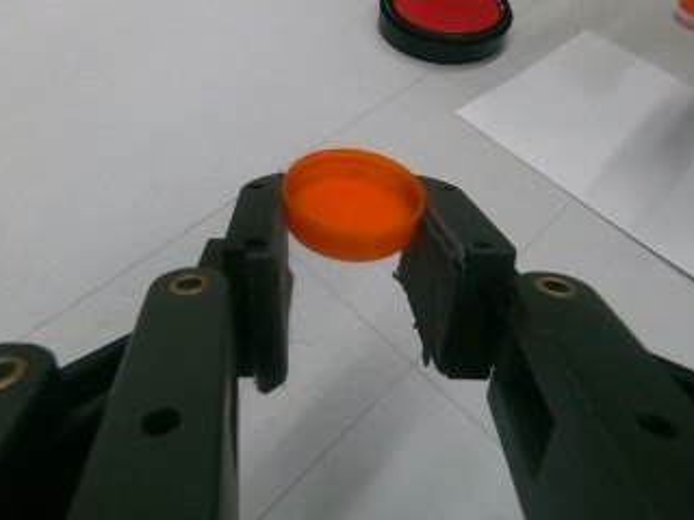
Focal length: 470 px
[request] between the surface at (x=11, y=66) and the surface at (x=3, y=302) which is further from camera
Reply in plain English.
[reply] Farther: the surface at (x=11, y=66)
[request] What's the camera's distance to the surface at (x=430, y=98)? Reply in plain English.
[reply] Depth: 227 millimetres.
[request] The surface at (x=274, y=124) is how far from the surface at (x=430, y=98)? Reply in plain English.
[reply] That's roughly 76 millimetres.
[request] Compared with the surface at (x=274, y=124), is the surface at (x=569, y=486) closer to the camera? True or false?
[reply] True
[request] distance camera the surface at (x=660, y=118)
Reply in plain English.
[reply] Looks like 230 millimetres.
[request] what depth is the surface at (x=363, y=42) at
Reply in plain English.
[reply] The surface at (x=363, y=42) sits about 249 millimetres away.
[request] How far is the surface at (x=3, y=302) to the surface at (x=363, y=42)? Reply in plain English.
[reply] It comes to 205 millimetres.
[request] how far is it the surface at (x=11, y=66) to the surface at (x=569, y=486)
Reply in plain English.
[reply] Best guess: 280 millimetres.
